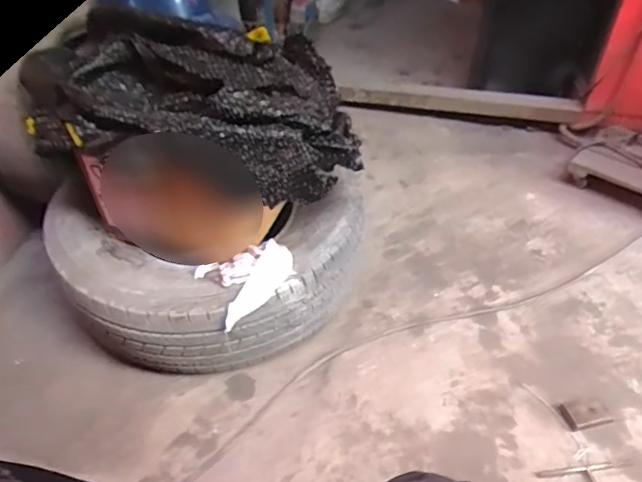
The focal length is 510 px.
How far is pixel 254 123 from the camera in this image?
35.27 inches

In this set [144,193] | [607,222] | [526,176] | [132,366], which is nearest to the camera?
[144,193]

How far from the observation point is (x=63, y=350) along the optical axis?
46.42 inches

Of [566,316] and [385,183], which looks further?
[385,183]

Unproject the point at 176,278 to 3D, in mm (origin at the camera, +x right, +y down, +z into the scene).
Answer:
(-288, 75, 1020)

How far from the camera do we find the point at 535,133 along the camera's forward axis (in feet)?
5.562

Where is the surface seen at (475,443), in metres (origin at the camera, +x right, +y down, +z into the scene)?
(0.291, 0.381, 0.959)

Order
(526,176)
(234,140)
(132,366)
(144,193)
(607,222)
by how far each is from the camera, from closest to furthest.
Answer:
(234,140), (144,193), (132,366), (607,222), (526,176)

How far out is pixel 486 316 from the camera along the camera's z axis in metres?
1.176

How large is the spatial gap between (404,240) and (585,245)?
47.5 cm

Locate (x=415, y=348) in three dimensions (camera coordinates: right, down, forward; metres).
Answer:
(0.208, 0.235, 1.119)

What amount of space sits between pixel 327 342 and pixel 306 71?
583mm

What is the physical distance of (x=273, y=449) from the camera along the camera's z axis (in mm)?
974

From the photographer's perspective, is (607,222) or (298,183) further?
(607,222)

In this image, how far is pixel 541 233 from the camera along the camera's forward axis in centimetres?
138.5

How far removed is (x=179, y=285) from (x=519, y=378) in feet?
2.363

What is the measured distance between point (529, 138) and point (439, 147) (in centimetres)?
29.0

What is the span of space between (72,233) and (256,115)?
0.517 metres

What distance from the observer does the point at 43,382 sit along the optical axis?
1.142 m

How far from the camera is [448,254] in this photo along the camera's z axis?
131.0 cm

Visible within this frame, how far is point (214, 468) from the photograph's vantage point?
0.967 metres

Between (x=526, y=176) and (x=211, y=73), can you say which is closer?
(x=211, y=73)

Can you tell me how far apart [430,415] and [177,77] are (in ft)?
2.826
